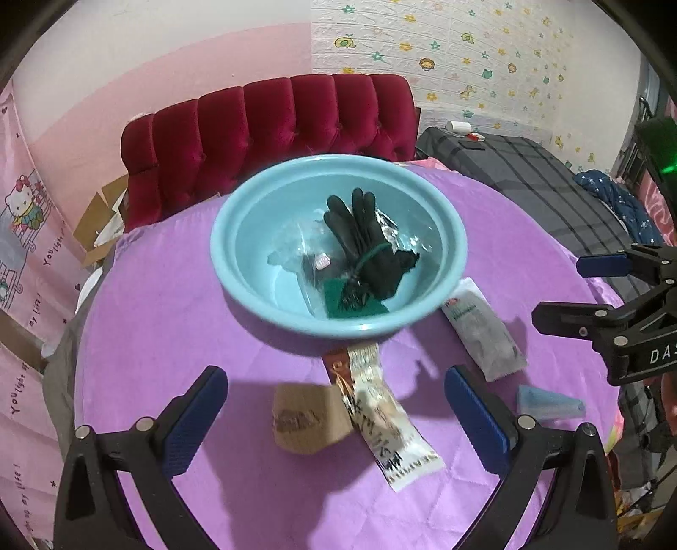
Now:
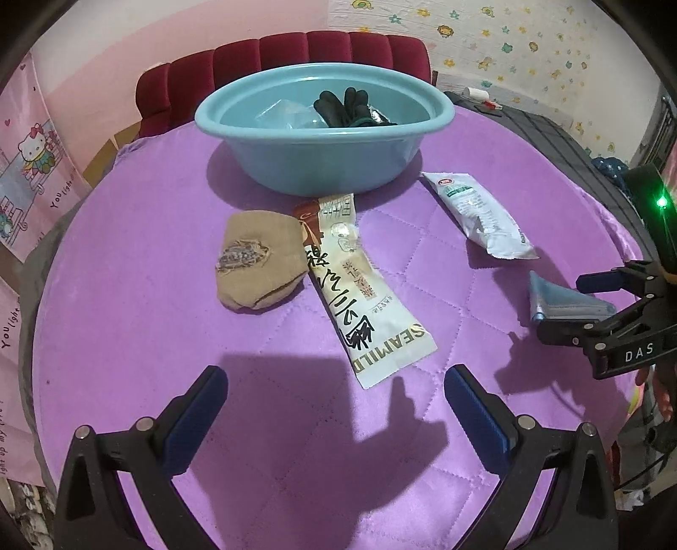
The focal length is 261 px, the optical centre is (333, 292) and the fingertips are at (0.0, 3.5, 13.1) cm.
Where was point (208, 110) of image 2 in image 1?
[221, 239]
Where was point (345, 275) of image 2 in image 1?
[378, 419]
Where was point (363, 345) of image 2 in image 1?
[394, 467]
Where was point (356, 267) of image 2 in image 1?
[385, 411]
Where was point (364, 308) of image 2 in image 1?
[394, 445]
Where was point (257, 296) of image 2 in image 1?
[312, 451]
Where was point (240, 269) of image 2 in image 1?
[297, 431]
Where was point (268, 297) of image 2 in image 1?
[322, 448]
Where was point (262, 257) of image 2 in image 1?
[315, 424]
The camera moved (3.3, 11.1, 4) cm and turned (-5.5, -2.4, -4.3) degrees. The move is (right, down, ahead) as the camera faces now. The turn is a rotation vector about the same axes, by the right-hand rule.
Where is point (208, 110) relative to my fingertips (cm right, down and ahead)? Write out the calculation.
Same point in image 1: (221, 239)
Lens distortion: too large to triangulate
Estimated depth ~ 19.5 cm
Right of the camera ~ -12.7 cm
Down from the camera ~ -18.6 cm
Offset = (right, down, depth) - fingertips = (-12.7, -18.6, 19.5) - (0.0, 3.5, 13.1) = (-12.7, -22.1, 6.4) cm
Between the fingers? no
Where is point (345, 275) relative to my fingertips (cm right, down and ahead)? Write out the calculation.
Same point in image 1: (378, 419)
Lens distortion: too large to triangulate
Estimated depth ~ 18.6 cm
Right of the camera = (x - centre x) * depth / focal length = (345 - 333) * 18.6 / 261 = 0.9 cm
Down from the camera = (y - centre y) * depth / focal length = (275 - 292) * 18.6 / 261 = -1.2 cm
Offset = (right, down, depth) - fingertips = (0.9, -1.2, 18.6) - (0.0, 3.5, 13.1) = (0.9, -4.7, 5.5) cm
Between the fingers? no
